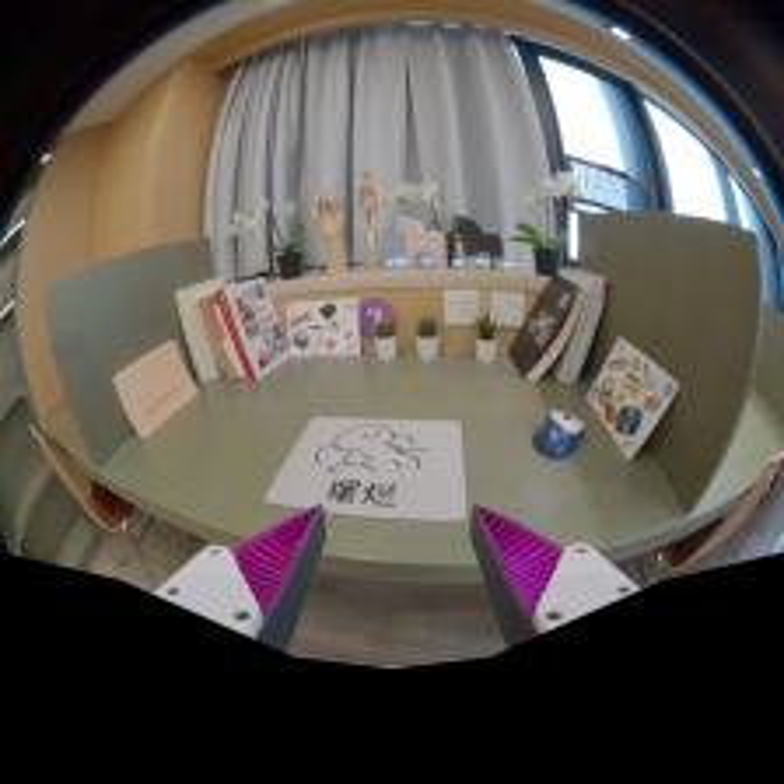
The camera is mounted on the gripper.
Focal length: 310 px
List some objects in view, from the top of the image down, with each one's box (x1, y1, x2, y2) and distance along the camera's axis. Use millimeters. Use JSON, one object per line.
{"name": "wooden mannequin figure", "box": [357, 168, 388, 270], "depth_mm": 789}
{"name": "white potted orchid", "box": [511, 172, 581, 276], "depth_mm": 669}
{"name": "wooden hand model", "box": [312, 192, 346, 273], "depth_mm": 719}
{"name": "white potted orchid", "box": [228, 196, 304, 280], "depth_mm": 777}
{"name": "pink horse figurine", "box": [396, 217, 448, 270], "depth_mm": 749}
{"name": "black horse figurine", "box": [455, 217, 504, 259], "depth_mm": 725}
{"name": "book", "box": [553, 270, 606, 382], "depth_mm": 582}
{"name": "book", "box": [508, 276, 581, 382], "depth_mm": 622}
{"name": "book", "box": [224, 276, 290, 378], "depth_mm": 722}
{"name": "book", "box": [175, 280, 224, 382], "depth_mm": 679}
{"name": "book", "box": [217, 287, 256, 378], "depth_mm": 648}
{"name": "book", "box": [200, 290, 238, 382], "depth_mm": 648}
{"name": "purple round disc", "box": [360, 298, 399, 340], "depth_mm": 773}
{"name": "book", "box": [287, 298, 360, 357], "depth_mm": 801}
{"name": "small potted succulent", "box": [476, 315, 497, 364], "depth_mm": 703}
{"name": "small potted succulent", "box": [416, 318, 438, 360], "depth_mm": 738}
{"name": "small potted succulent", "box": [374, 318, 396, 360], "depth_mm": 751}
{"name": "sticker-covered white card", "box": [588, 340, 679, 458], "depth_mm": 413}
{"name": "pink notebook", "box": [112, 340, 196, 438], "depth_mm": 542}
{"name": "sticker-covered white card", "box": [266, 416, 466, 522], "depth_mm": 419}

